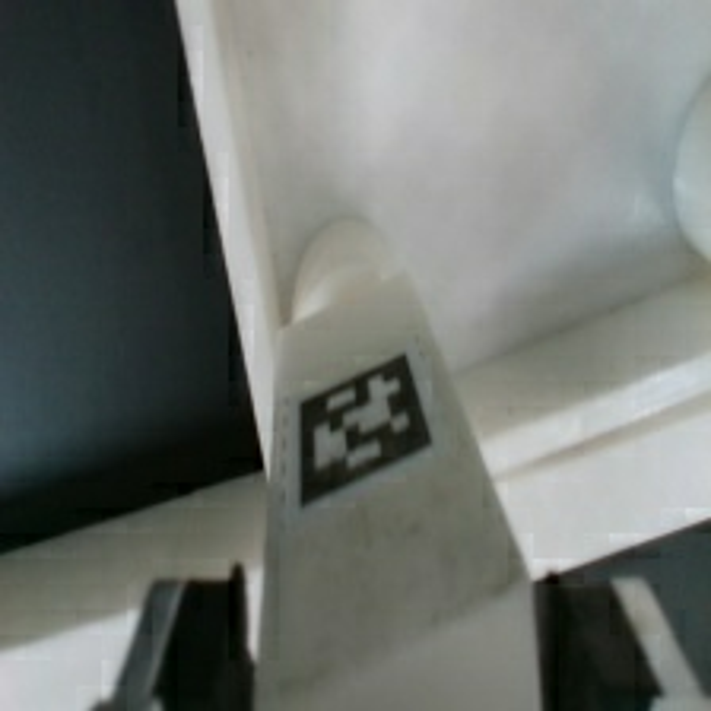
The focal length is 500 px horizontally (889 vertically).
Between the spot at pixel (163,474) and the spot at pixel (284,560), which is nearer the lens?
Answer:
The spot at pixel (284,560).
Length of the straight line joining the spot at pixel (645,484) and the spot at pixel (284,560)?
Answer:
116 millimetres.
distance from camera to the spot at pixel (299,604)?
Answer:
63 millimetres.
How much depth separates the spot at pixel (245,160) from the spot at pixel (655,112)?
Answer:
23 millimetres.
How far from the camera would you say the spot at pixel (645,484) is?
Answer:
141 millimetres.
